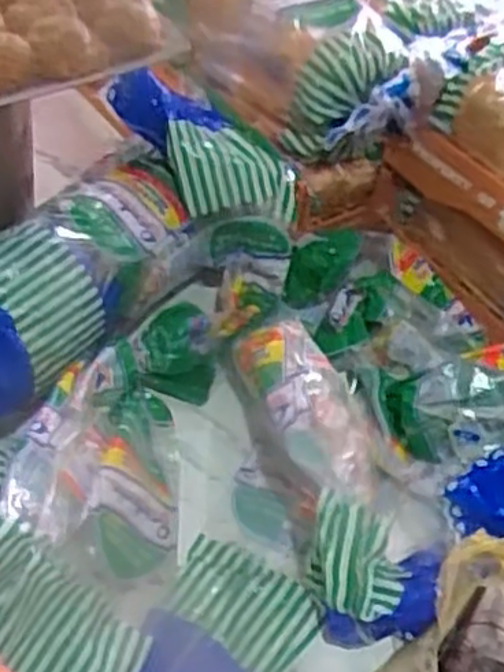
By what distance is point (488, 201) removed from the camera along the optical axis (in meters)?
0.782

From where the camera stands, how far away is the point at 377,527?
61.8cm

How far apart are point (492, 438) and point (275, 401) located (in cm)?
18.9

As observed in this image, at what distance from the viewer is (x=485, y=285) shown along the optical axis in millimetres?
799

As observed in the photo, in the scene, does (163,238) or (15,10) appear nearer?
(15,10)

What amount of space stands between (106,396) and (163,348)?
0.270ft

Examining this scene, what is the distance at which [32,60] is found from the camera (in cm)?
57.3

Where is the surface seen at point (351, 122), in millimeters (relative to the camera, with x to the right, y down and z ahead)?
(83, -184, 798)

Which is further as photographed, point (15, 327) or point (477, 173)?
point (477, 173)

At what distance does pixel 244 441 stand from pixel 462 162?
1.000 feet

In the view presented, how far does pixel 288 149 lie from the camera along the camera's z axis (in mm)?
880

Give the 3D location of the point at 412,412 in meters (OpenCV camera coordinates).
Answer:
(0.133, 0.067, 0.748)

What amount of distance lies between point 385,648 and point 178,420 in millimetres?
266

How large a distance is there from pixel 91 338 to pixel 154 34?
0.822 ft

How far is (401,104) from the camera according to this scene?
787mm

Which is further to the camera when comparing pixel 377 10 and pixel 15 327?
pixel 377 10

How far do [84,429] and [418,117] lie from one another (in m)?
0.404

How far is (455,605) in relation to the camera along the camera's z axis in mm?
614

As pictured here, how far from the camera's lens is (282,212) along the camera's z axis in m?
0.827

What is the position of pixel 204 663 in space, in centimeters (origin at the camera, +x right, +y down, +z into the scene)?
(-3.4, 24.1, 61.1)

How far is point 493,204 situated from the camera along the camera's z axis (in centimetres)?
77.9

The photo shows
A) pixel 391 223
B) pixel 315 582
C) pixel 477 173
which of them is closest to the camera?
pixel 315 582

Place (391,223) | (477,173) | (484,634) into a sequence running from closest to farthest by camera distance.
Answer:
(484,634) → (477,173) → (391,223)
